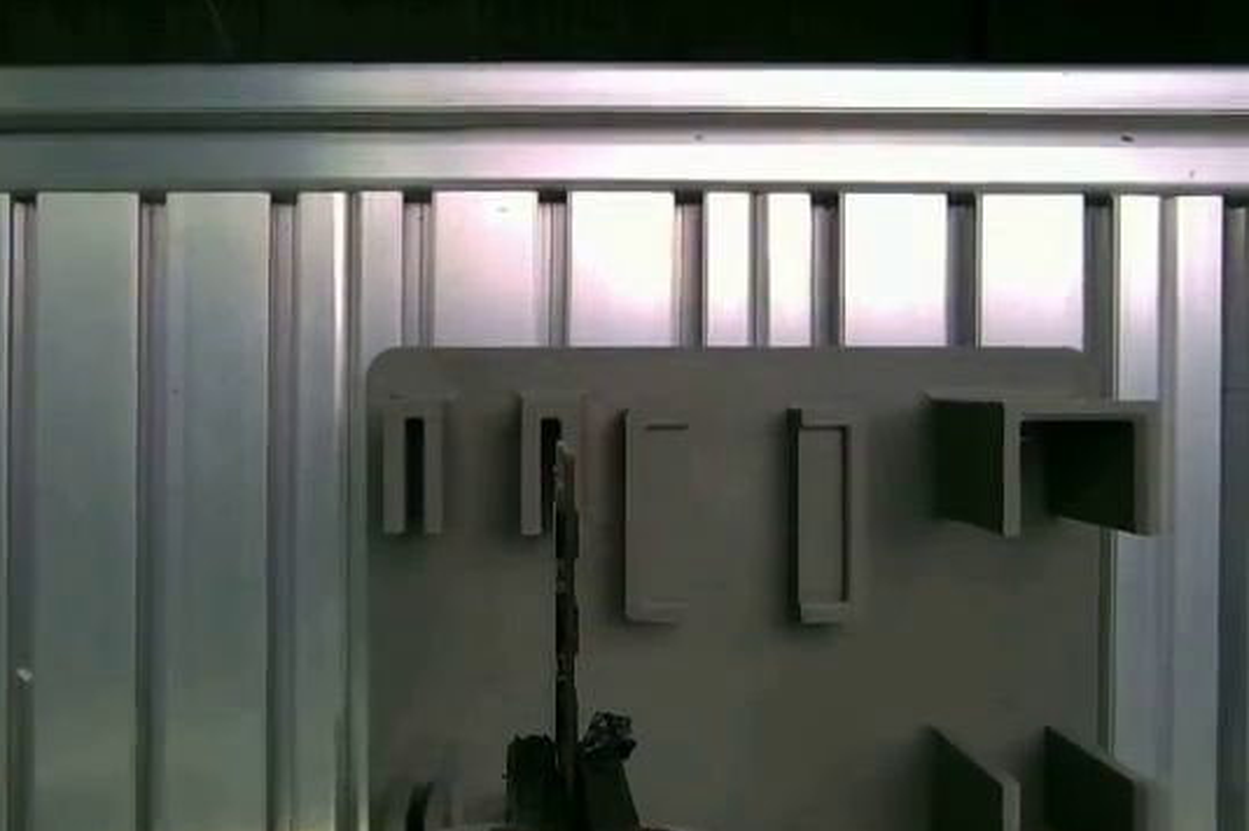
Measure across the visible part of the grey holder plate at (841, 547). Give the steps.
Physical span ≈ 20.6 cm
Edge pixels: (372, 634), (1100, 634)
Span in pixels = 1100 − 372 = 728 px
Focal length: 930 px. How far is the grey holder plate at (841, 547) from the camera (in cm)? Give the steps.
Depth = focal length × physical span ÷ span in pixels = 930 × 20.6 ÷ 728 = 26.3 cm
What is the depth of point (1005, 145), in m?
0.264
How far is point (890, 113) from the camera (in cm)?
26.4
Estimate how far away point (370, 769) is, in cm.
26.4
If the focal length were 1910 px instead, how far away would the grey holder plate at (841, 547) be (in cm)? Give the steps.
Depth = focal length × physical span ÷ span in pixels = 1910 × 20.6 ÷ 728 = 54.0 cm
